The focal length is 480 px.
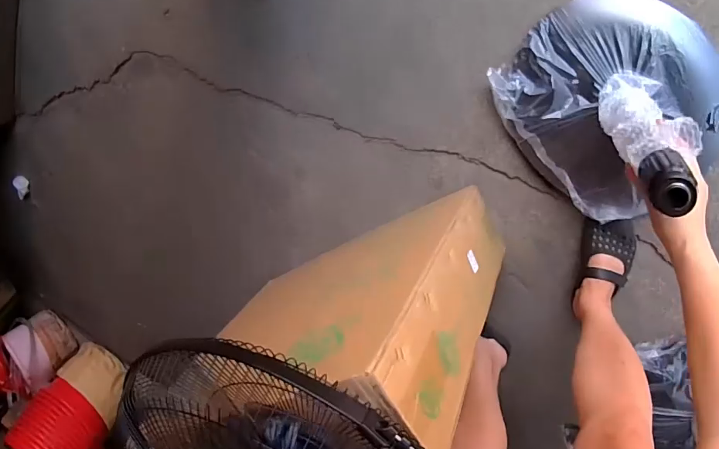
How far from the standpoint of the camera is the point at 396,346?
0.45m

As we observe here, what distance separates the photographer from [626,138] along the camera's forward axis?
0.45 m

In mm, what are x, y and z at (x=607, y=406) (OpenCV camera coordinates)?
(319, 233, 525)

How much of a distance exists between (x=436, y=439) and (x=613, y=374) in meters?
0.32

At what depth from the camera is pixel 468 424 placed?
74.3 cm

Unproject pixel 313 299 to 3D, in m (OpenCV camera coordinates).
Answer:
(-0.072, 0.112, 0.718)

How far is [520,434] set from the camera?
1117 mm

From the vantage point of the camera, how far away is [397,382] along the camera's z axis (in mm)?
423

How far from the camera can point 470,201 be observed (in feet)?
2.64

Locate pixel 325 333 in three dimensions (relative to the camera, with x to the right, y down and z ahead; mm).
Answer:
(-43, 131, 572)

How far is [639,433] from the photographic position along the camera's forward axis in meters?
0.47

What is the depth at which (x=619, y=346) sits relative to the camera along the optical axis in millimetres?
632

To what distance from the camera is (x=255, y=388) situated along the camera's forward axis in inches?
16.65
